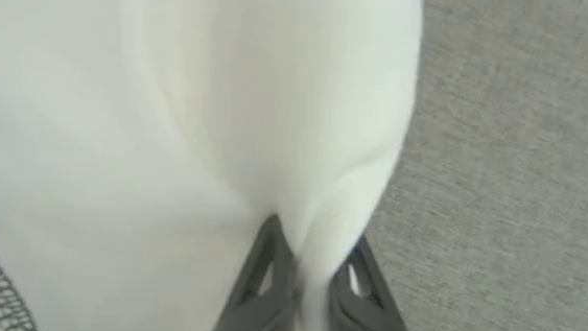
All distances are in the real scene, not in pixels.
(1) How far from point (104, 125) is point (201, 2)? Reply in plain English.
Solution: Roughly 1.3 inches in a straight line.
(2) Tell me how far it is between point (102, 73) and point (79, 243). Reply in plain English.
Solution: My estimate is 1.5 inches.
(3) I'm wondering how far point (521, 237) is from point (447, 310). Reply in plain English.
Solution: Somewhere around 1.0 inches.
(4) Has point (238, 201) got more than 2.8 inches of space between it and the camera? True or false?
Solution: true
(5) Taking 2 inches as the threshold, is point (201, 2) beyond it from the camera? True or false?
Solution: true
